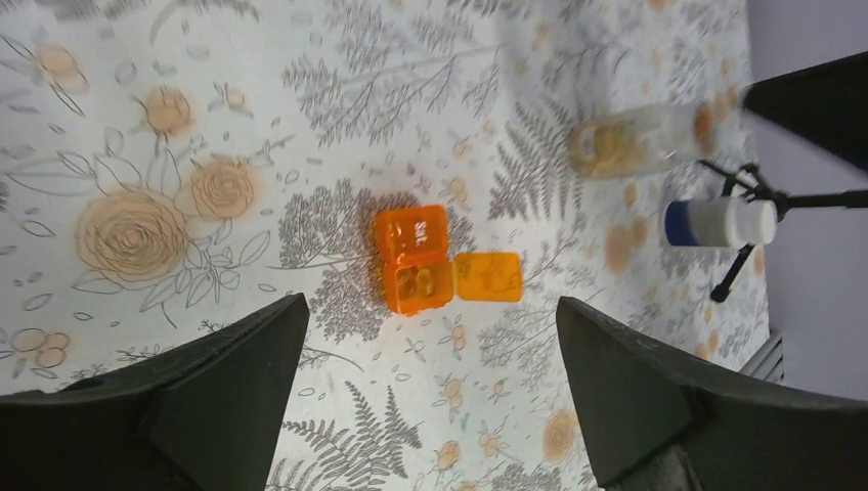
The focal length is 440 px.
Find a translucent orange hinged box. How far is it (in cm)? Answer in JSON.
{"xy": [410, 229], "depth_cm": 23.9}
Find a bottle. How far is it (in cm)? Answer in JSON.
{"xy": [634, 142], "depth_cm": 31.9}
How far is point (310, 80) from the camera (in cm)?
22.8
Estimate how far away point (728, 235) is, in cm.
39.9
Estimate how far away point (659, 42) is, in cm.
44.3
